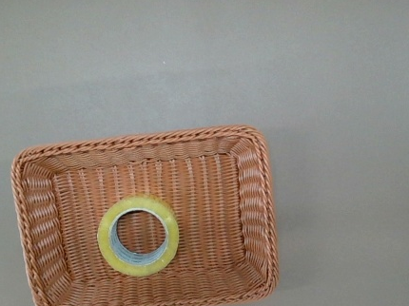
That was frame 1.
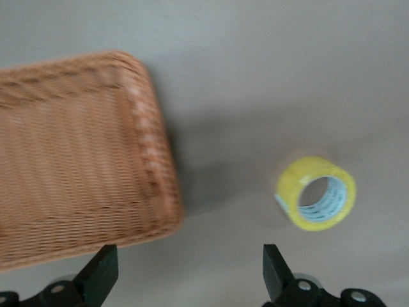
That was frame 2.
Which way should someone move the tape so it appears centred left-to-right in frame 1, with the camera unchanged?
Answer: right
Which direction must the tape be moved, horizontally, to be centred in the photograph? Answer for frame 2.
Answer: left
